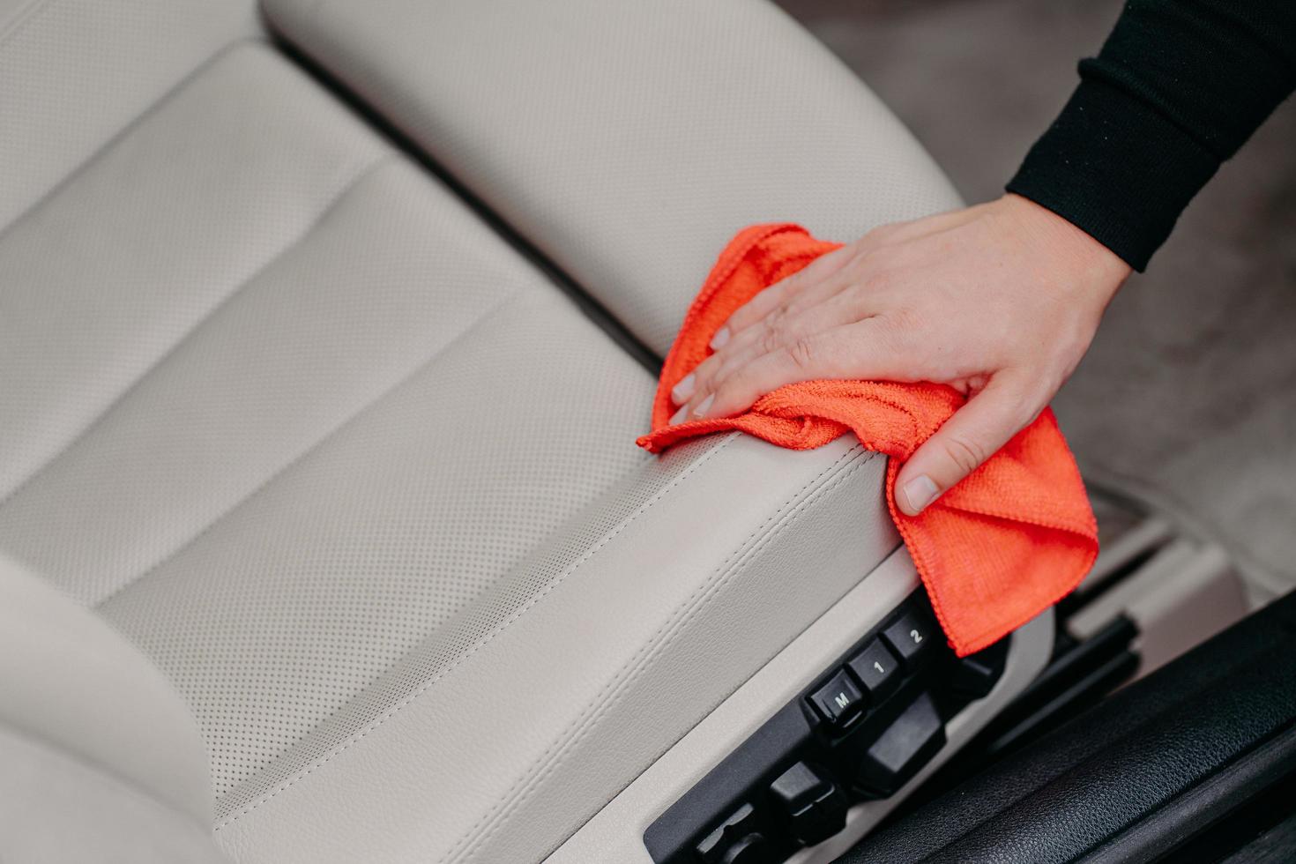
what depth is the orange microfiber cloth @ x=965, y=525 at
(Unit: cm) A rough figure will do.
66cm or so.
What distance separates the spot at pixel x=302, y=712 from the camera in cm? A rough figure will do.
I'd say 66cm.
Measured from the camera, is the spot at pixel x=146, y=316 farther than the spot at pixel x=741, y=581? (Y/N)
Y
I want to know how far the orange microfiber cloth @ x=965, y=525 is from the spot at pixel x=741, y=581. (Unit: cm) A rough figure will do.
Looks like 10cm.
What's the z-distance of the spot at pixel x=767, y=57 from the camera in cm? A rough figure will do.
The camera is 75cm from the spot at pixel x=767, y=57.
